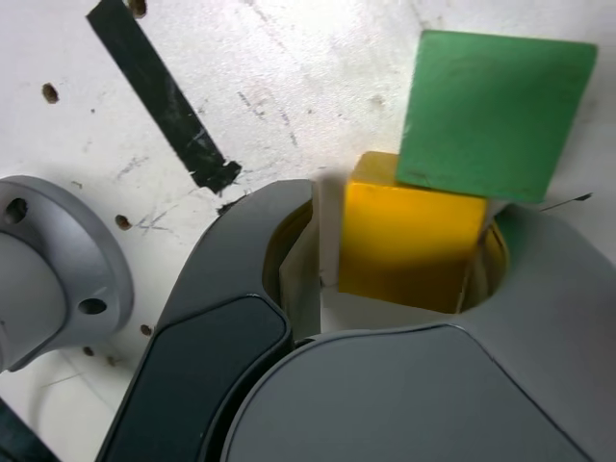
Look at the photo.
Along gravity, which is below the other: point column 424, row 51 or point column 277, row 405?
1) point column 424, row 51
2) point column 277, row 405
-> 1
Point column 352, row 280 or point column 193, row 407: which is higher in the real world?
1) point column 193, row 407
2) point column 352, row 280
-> 1
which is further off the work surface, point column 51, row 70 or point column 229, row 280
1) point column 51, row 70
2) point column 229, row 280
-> 2
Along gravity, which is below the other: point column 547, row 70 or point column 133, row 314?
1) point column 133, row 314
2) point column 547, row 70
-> 1
